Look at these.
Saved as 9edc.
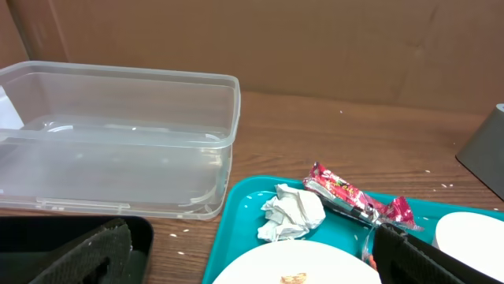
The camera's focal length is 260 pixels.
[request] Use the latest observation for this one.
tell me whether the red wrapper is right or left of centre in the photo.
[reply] right
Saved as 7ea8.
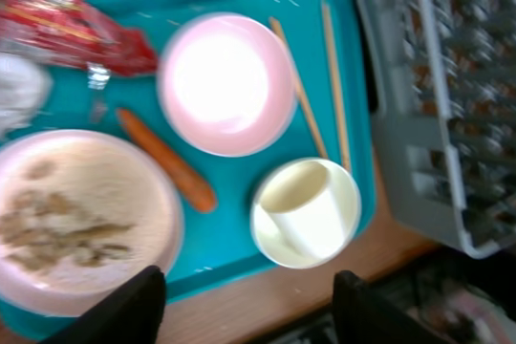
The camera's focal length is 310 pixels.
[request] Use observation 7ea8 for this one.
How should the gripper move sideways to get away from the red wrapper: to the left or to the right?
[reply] right
